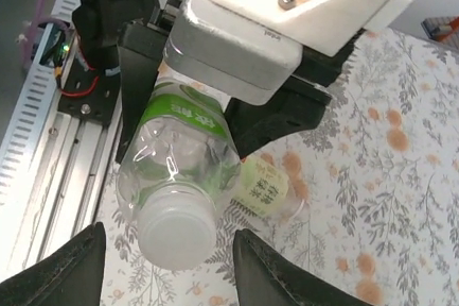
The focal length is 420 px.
Would the yellow-green bottle at (x=268, y=188) survive a crop that discards everything to the left of the gripper?
=> Yes
If the two objects were slid sideways until they lined up along the camera's line of sight, which would be blocked from view, the yellow-green bottle at (x=268, y=188) or the white cap at (x=177, y=231)?
=> The yellow-green bottle
Two claims: the white cap at (x=177, y=231) is to the left of the yellow-green bottle at (x=268, y=188), or the white cap at (x=177, y=231) is to the right of the yellow-green bottle at (x=268, y=188), from the camera's view. Which direction appears in the true claim: right or left?
=> Left
